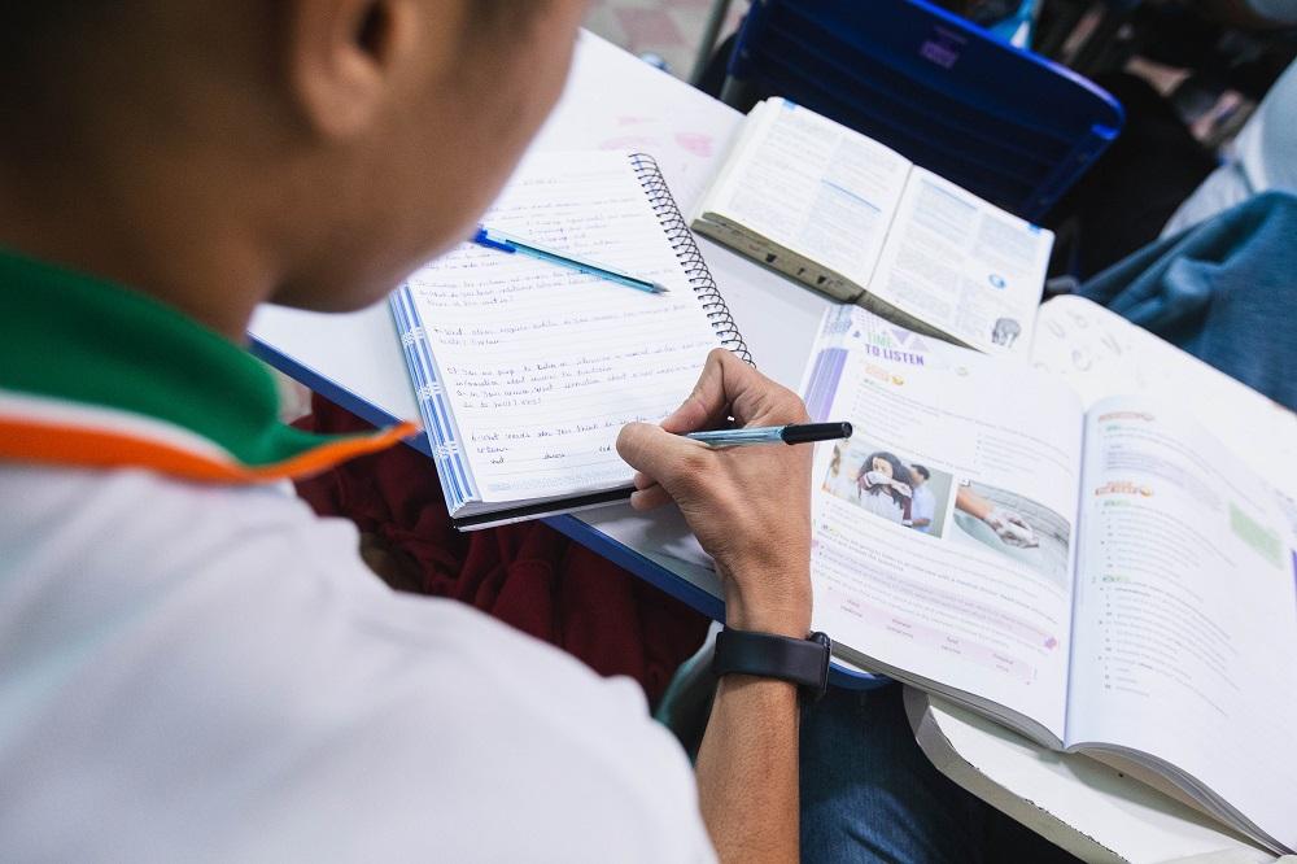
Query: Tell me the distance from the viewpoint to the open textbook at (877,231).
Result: roughly 29.7 inches
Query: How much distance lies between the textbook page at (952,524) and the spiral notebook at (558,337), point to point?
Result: roughly 10.5 inches
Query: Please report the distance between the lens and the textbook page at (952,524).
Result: roughly 23.7 inches
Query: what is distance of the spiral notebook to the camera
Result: roughly 23.6 inches
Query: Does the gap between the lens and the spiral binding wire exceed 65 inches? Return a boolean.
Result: false
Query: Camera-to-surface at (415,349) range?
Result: roughly 22.7 inches
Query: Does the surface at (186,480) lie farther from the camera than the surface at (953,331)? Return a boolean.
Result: false
